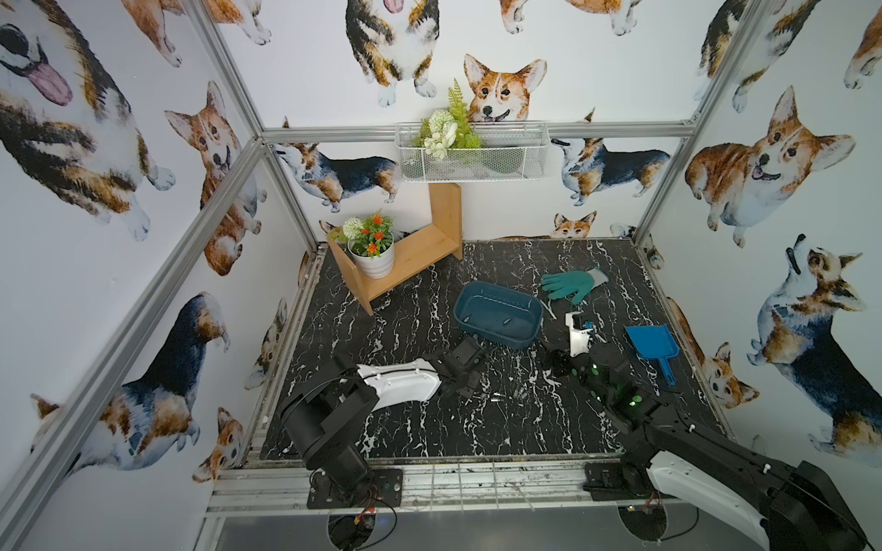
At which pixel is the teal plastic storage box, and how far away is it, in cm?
(500, 315), 105.3 cm
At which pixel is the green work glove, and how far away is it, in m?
(559, 285), 1.098 m
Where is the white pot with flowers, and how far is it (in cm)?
(370, 242), 94.1 cm
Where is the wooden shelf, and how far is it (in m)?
(416, 252), 1.138 m
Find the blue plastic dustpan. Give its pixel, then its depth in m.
(652, 342), 0.978 m
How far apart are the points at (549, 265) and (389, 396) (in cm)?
79.9
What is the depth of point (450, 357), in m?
0.721
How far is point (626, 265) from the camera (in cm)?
117.4
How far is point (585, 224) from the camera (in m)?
1.237
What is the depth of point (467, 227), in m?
1.232
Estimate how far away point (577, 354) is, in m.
0.735
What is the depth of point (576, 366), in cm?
72.2
